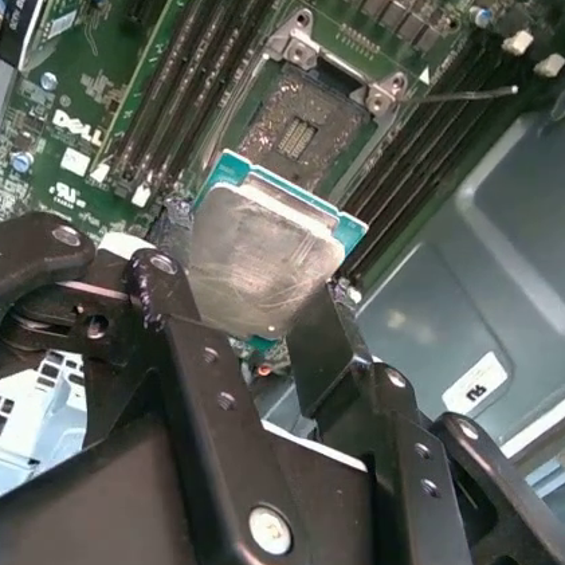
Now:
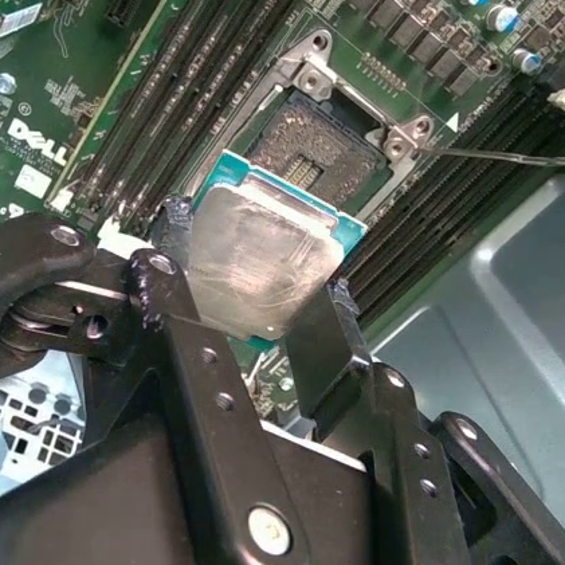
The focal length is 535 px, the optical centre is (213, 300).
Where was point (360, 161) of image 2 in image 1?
[347, 117]
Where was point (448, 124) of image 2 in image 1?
[421, 78]
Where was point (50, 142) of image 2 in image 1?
[87, 127]
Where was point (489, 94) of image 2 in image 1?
[452, 48]
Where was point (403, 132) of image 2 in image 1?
[382, 88]
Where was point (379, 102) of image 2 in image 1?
[358, 65]
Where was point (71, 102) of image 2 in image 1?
[102, 91]
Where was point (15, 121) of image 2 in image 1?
[58, 112]
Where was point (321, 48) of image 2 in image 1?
[304, 25]
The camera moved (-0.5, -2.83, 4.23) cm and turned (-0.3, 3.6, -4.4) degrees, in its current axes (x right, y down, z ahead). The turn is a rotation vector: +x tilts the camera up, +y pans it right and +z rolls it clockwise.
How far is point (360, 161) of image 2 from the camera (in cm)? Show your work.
In image 1: (347, 117)
Lens distortion: small
Without the rotation = (347, 117) rotated by (0.3, -3.6, 4.4) degrees = (326, 126)
Shift in y = 126 − 161 = -35 px
Pixels from centre = 126 − 300 = -174 px
Depth = (focal length × move down − pixels from centre × move ahead) ÷ shift = (535 × (-2.83) − (-174) × 4.23) ÷ (-35) = (-1514.05 − (-736.02)) ÷ (-35) = -778.03 ÷ (-35) = 22.2 cm
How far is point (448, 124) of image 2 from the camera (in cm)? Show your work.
In image 1: (421, 78)
Lens distortion: small
Without the rotation = (421, 78) rotated by (0.3, -3.6, 4.4) degrees = (400, 95)
Shift in x = 400 − 448 = -48 px
Pixels from centre = 400 − 213 = 187 px
Depth = (focal length × move right − pixels from centre × move ahead) ÷ shift = (535 × (-0.5) − 187 × 4.23) ÷ (-48) = (-267.5 − 791.01) ÷ (-48) = -1058.51 ÷ (-48) = 22.1 cm
